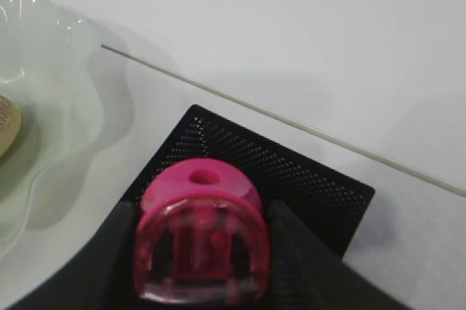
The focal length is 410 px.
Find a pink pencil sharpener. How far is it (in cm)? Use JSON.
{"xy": [202, 240], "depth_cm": 10.2}
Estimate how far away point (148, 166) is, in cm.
14.6
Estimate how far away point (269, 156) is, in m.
0.146
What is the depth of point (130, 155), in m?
0.275
